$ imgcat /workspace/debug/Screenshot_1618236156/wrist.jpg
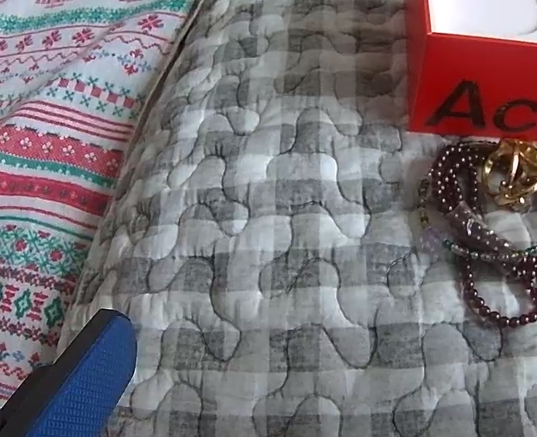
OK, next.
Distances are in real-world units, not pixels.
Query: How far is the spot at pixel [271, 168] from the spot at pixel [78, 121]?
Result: 15.2 cm.
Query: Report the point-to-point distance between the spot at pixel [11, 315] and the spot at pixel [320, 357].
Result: 17.1 cm.
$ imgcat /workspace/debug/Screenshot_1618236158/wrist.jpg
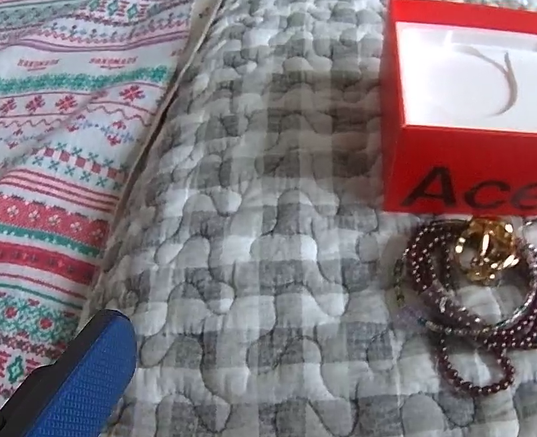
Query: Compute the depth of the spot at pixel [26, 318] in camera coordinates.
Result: 25.4 cm.
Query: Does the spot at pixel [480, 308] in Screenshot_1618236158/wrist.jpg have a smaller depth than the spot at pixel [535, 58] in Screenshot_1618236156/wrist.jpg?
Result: No.
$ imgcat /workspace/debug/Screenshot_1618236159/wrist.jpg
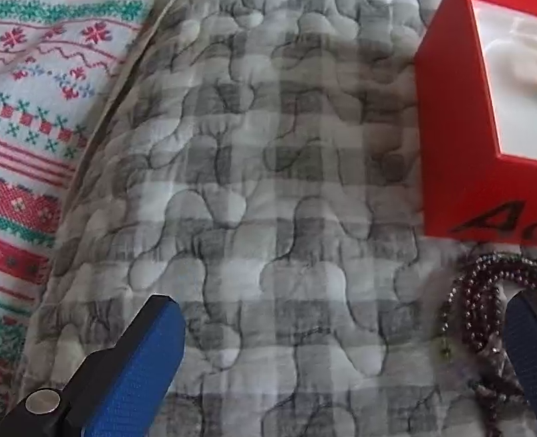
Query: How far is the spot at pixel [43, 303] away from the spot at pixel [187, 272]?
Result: 7.2 cm.
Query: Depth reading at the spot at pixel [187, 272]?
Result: 16.7 cm.
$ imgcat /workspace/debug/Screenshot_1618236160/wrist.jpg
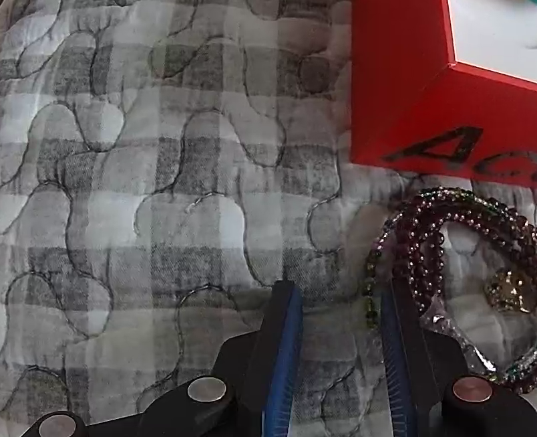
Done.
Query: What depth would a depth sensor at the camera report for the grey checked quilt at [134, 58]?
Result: 13.7 cm.
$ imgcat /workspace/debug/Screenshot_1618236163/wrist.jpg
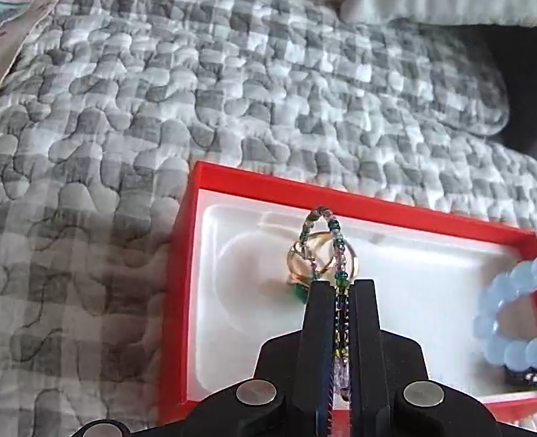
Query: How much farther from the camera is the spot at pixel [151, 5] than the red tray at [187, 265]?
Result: 17.7 cm.
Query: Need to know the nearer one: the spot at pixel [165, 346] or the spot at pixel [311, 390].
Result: The spot at pixel [311, 390].
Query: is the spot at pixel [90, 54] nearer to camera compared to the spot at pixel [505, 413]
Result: No.
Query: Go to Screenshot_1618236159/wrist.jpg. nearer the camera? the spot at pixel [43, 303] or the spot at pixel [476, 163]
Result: The spot at pixel [476, 163].
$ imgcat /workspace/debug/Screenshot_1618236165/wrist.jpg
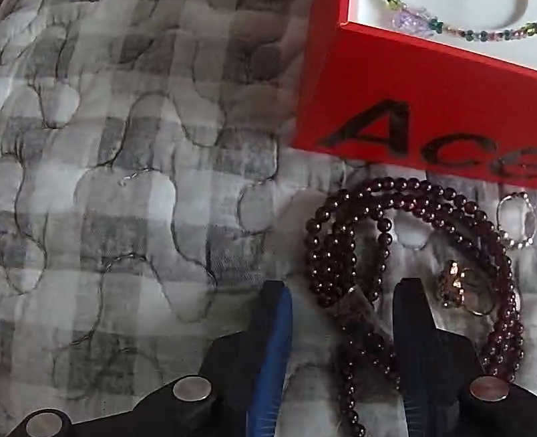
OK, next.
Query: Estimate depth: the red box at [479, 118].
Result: 11.2 cm.
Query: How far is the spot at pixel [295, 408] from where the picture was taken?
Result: 11.9 cm.
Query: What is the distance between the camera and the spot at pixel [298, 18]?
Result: 15.8 cm.
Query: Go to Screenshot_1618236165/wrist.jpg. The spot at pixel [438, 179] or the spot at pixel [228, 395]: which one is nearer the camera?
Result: The spot at pixel [228, 395].
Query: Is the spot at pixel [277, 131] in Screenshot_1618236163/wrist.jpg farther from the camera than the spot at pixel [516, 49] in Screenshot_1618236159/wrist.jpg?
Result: Yes.
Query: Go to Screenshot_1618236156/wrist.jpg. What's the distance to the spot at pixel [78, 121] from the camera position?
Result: 28.9 cm.
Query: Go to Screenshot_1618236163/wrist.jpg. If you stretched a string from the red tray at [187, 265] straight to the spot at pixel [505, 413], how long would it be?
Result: 15.2 cm.
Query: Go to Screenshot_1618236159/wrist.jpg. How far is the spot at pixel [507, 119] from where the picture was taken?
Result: 16.3 cm.
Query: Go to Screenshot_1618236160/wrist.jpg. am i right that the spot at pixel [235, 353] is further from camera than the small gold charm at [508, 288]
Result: No.
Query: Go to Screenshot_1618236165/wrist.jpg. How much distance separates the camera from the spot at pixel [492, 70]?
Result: 9.3 cm.
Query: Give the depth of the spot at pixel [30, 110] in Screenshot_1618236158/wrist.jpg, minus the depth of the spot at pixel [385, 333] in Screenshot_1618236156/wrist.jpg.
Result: 17.4 cm.
